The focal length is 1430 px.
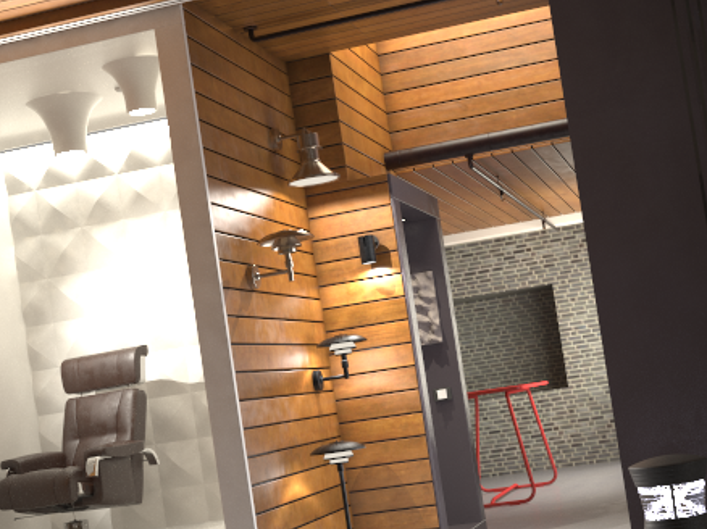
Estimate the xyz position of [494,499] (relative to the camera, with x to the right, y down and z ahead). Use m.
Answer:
(1.19, 1.99, 12.01)

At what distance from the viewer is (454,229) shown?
44.6 ft

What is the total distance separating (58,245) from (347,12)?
7.91 ft

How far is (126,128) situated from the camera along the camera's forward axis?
28.3ft

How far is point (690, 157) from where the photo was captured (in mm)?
6298

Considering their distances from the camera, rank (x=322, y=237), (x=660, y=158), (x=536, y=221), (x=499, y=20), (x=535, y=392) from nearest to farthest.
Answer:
(x=660, y=158), (x=322, y=237), (x=499, y=20), (x=536, y=221), (x=535, y=392)

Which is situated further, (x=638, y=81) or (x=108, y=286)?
(x=108, y=286)

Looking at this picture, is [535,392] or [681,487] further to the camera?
[535,392]

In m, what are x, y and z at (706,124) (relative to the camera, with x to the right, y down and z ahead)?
(1.26, -0.50, 5.14)

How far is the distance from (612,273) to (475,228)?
290 inches

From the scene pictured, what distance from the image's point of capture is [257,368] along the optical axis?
698 cm

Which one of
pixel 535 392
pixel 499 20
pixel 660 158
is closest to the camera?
pixel 660 158

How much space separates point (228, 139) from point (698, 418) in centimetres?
265

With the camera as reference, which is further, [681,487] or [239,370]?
[239,370]

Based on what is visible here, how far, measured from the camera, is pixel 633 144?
6.36 meters

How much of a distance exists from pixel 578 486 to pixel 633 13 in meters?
7.18

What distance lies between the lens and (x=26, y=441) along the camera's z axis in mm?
8480

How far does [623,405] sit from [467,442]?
3128 millimetres

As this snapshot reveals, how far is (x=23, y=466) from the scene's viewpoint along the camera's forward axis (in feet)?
25.6

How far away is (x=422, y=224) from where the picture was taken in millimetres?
9509

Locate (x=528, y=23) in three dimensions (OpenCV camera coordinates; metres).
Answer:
(1.16, -1.59, 9.54)

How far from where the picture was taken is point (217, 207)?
680 cm

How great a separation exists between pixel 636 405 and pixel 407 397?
2.10 m
